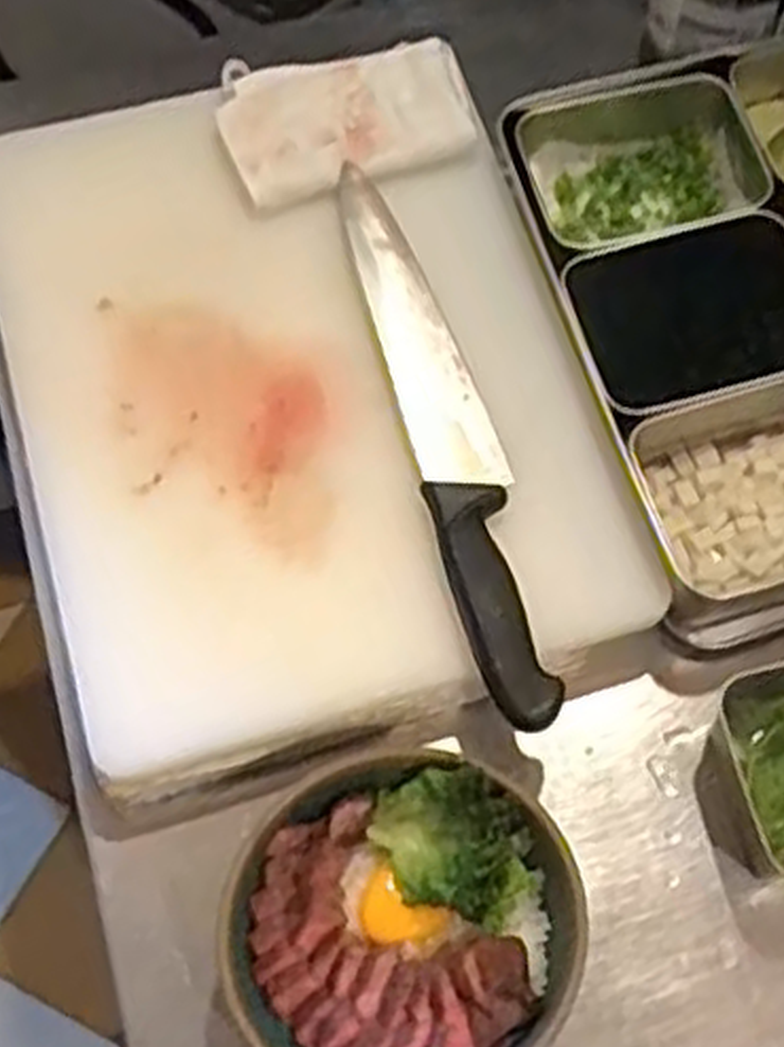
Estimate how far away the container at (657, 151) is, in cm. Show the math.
Edge pixels: (530, 190), (753, 137)
Actual size across the line of sight ~ 13.9 cm
Apparent size = sqrt((753 - 530)**2 + (190 - 137)**2) = 229 px
Focal length ~ 1200 px
Depth = focal length * actual size / apparent size = 1200 * 13.9 / 229 = 72.8 cm
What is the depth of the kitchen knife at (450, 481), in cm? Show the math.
Edge pixels: (360, 169), (529, 733)
Actual size across the line of sight ~ 31.0 cm
Apparent size = sqrt((529 - 360)**2 + (733 - 169)**2) = 589 px
Depth = focal length * actual size / apparent size = 1200 * 31.0 / 589 = 63.2 cm
